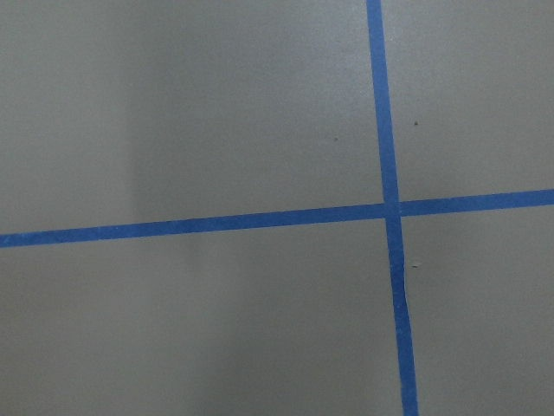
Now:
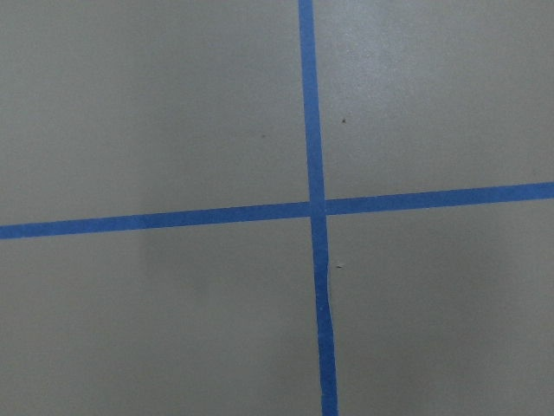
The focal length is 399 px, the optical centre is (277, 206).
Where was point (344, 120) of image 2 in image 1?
[416, 123]
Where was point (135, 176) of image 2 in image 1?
[207, 179]
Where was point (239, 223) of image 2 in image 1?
[314, 225]
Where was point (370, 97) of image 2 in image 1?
[441, 100]
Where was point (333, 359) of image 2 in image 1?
[411, 353]
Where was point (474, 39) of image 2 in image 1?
[543, 42]
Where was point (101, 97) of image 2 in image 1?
[168, 100]
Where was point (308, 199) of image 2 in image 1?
[383, 201]
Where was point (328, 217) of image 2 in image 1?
[402, 218]
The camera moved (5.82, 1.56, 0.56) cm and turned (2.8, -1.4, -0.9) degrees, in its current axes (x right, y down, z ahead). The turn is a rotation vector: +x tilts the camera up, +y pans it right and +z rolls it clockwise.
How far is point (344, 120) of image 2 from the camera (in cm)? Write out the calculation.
Same point in image 1: (416, 123)
Lens distortion: small
Without the rotation = (416, 123) rotated by (-2.8, 1.4, 0.9) degrees = (427, 145)
Parallax in x = 427 - 344 = 83 px
Pixels from centre = 427 - 277 = 150 px
Depth = (focal length * move right - pixels from centre * move ahead) / parallax = (399 * 5.82 - 150 * 0.56) / 83 = (2322.18 - 84) / 83 = 2238.18 / 83 = 27.0 cm
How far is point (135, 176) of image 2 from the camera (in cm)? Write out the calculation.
Same point in image 1: (207, 179)
Lens distortion: small
Without the rotation = (207, 179) rotated by (-2.8, 1.4, 0.9) degrees = (217, 198)
Parallax in x = 217 - 135 = 82 px
Pixels from centre = 217 - 277 = -60 px
Depth = (focal length * move right - pixels from centre * move ahead) / parallax = (399 * 5.82 - (-60) * 0.56) / 82 = (2322.18 - (-33.6)) / 82 = 2355.78 / 82 = 28.7 cm
